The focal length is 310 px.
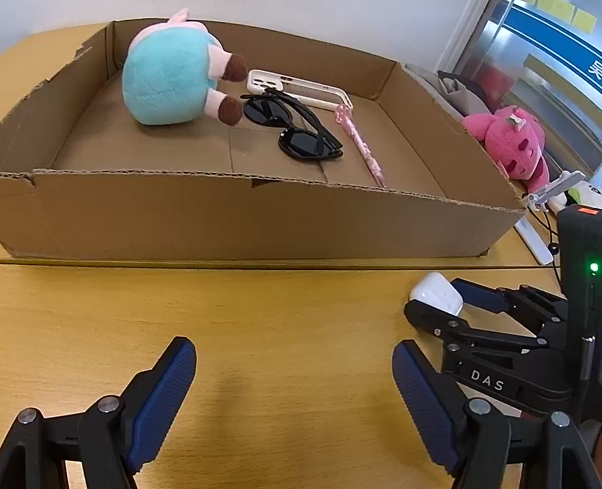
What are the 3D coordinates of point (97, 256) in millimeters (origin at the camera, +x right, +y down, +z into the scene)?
(-124, 6, 160)

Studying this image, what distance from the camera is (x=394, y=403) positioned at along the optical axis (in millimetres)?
170

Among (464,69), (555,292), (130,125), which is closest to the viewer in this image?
(130,125)

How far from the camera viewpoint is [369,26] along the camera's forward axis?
724 millimetres

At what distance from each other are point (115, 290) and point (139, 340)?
0.04 meters

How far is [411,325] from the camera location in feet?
0.70

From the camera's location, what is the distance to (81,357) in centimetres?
13.1

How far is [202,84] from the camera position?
226 millimetres

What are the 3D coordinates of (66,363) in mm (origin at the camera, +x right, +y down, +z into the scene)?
(-129, 64, 125)

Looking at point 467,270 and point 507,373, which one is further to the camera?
point 467,270

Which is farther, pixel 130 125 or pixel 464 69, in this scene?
pixel 464 69

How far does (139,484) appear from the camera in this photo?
0.10 m

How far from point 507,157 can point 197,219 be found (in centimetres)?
55.7

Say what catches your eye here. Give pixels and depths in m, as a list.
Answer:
- pink pen [359, 143]: 0.328 m
- box [241, 216]: 0.157 m
- teal plush [173, 77]: 0.209 m
- phone case [296, 85]: 0.409 m

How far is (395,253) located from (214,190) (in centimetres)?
15.7

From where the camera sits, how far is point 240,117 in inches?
9.75

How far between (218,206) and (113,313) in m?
0.09

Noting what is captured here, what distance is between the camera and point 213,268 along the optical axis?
19.6 centimetres
